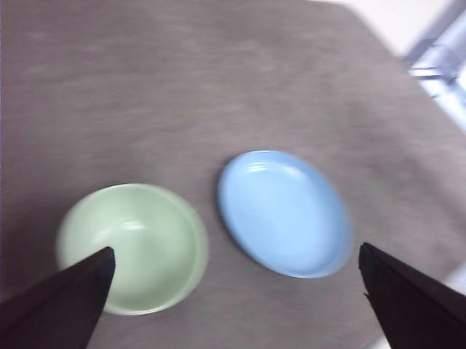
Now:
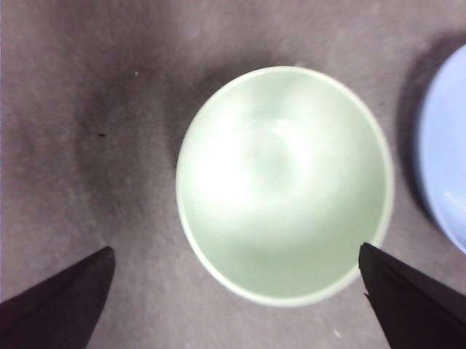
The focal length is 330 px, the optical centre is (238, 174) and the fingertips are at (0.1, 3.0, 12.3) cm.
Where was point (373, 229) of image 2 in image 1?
[192, 267]
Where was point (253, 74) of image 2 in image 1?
[103, 190]
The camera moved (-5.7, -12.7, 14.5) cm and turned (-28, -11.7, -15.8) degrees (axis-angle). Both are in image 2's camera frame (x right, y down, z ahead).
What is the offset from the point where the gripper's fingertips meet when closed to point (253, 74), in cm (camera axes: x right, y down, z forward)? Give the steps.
Match in image 1: (103, 190)
Lens distortion: small
Without the rotation = (103, 190) rotated by (28, 11.7, 15.8) degrees = (189, -8)
Parallax in y = -8 − 74 = -82 px
Pixels from centre = -8 − 174 = -182 px
Depth = (focal length × move down − pixels from centre × move ahead) / parallax = (330 × (-12.7) − (-182) × 14.5) / (-82) = (-4191 − (-2639)) / (-82) = -1552 / (-82) = 18.9 cm
Right of the camera = (x − centre x) × depth / focal length = (253 − 238) × 18.9 / 330 = 0.9 cm
Down from the camera = (y − centre y) × depth / focal length = (74 − 174) × 18.9 / 330 = -5.7 cm
Offset = (right, down, depth) − fingertips = (0.9, -5.7, 18.9) − (0.1, 3.0, 12.3) = (0.8, -8.7, 6.6) cm
Between the fingers? no
